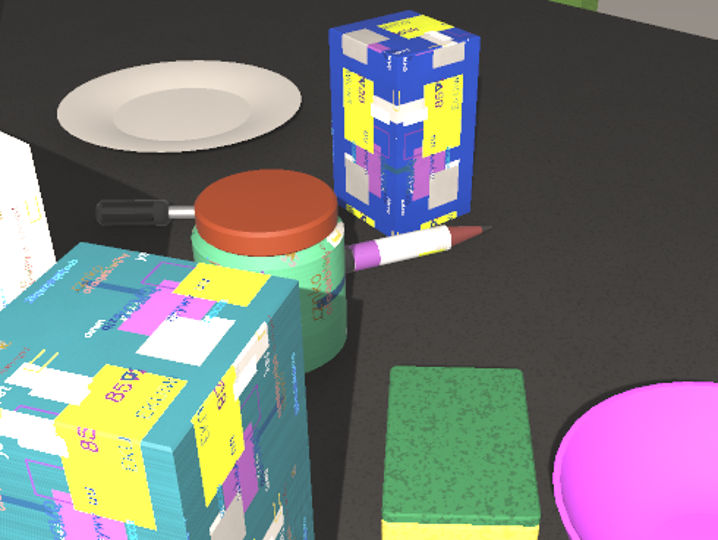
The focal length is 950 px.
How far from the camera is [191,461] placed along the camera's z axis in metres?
0.231

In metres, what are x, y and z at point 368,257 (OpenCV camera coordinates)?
(0.007, -0.008, 0.644)

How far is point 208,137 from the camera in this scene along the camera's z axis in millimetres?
833

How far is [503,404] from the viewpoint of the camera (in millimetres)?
469

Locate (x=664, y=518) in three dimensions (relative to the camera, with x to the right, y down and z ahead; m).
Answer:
(0.148, 0.120, 0.448)

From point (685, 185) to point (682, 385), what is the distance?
0.333 m

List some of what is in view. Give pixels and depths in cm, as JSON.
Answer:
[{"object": "box", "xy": [403, 119], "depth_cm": 64.0}, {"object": "plate", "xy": [179, 106], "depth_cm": 89.5}, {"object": "sponge", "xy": [459, 473], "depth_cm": 42.8}]

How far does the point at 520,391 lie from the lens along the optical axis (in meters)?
0.478

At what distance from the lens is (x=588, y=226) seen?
0.702 meters

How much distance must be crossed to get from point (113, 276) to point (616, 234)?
0.484 m

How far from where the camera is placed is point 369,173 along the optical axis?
0.684 meters

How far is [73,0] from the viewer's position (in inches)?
46.97

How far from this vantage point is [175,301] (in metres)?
0.274

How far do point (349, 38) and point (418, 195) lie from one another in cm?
11.7
